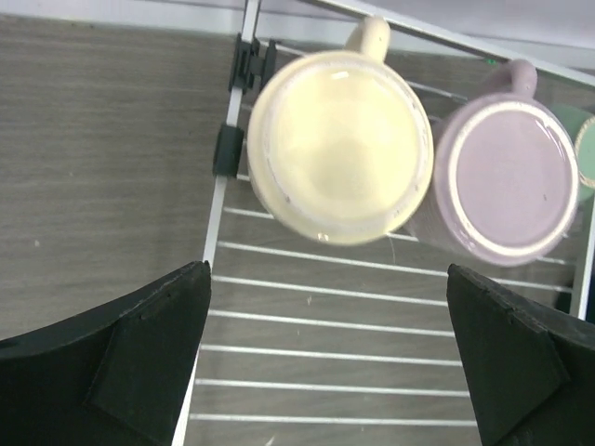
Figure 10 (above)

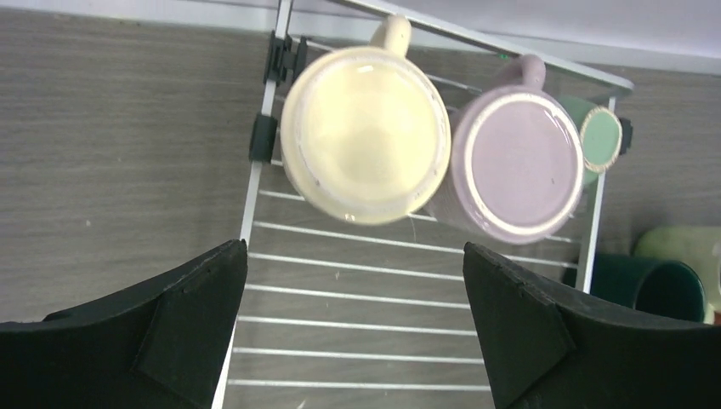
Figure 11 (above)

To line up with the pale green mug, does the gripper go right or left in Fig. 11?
Right

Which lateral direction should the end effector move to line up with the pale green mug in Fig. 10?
Right

